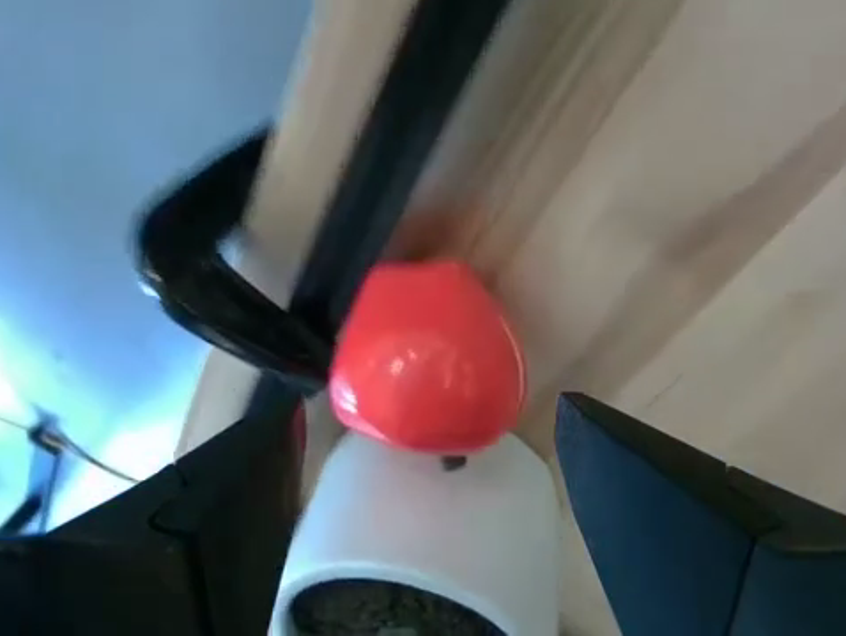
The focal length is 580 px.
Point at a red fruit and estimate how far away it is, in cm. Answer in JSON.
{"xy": [427, 358], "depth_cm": 15.5}
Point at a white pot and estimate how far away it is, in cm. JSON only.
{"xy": [413, 541], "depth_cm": 17.1}
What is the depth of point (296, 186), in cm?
18.8
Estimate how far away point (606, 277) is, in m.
0.18
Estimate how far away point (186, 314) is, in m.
0.17
